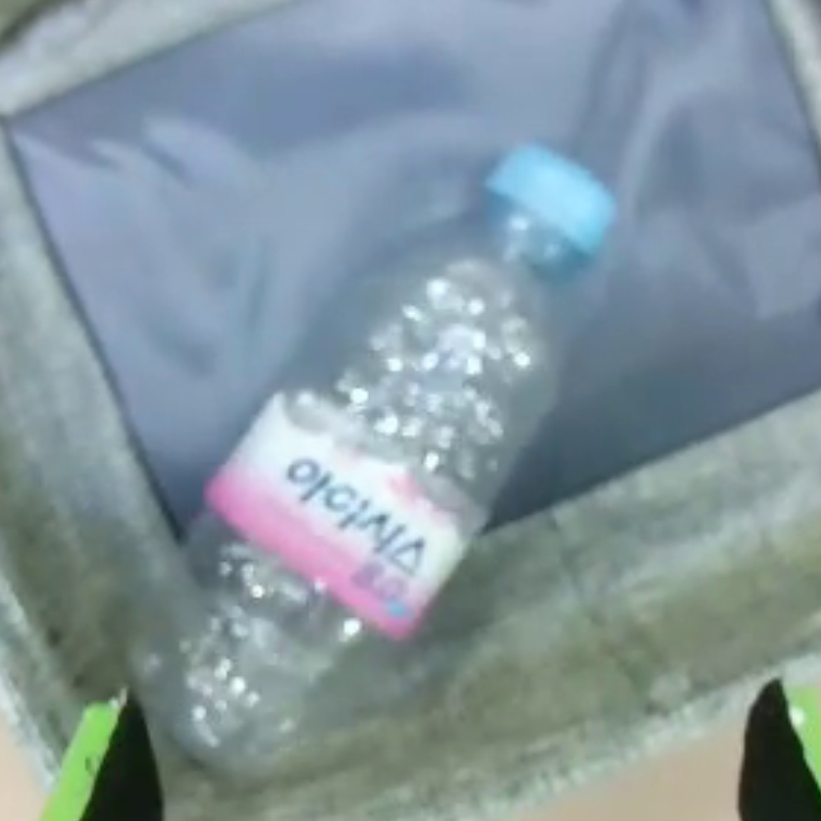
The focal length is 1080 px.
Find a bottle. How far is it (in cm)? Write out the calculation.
Pixel: (357, 489)
Edges: (232, 771), (512, 152)
Apparent span = √((512 − 232)² + (771 − 152)²) = 679 px
Physical span ≈ 16.7 cm
Depth = focal length × physical span ÷ apparent span = 1080 × 16.7 ÷ 679 = 26.6 cm
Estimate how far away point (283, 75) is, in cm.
27.1
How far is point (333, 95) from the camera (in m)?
0.274
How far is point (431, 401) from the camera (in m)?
0.249
